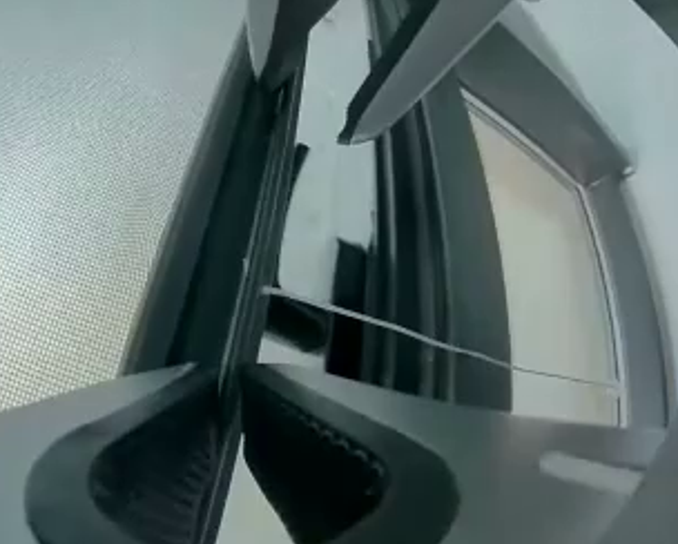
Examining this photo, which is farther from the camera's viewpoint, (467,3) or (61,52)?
(61,52)

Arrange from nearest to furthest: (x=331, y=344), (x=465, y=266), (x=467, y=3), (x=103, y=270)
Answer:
1. (x=467, y=3)
2. (x=103, y=270)
3. (x=331, y=344)
4. (x=465, y=266)

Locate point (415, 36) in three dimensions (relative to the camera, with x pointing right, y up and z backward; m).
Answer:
(0.034, 0.085, -0.112)

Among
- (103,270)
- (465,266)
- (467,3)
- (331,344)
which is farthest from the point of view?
(465,266)

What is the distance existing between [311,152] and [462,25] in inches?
5.37

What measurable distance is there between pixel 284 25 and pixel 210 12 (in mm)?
207

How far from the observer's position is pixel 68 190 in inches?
5.64

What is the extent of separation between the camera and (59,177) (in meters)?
0.141

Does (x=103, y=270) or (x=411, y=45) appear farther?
(x=103, y=270)

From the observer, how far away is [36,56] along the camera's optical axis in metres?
0.138

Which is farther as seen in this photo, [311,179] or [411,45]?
[311,179]

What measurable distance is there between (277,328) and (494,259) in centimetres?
15.8

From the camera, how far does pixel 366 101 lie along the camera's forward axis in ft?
0.429

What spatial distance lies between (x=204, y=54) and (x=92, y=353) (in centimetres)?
24.2

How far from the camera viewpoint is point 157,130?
18.5 centimetres

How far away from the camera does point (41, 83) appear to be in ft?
0.455

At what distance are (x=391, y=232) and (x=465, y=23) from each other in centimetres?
12.2

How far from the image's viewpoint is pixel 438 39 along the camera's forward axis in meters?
0.112

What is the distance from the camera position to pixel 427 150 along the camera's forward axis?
23.8cm

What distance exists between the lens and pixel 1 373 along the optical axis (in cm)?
10.9

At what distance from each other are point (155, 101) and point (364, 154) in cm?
15.6

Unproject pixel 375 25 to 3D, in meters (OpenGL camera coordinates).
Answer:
(0.053, 0.244, -0.297)

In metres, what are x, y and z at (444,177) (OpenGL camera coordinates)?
(0.075, 0.062, -0.235)
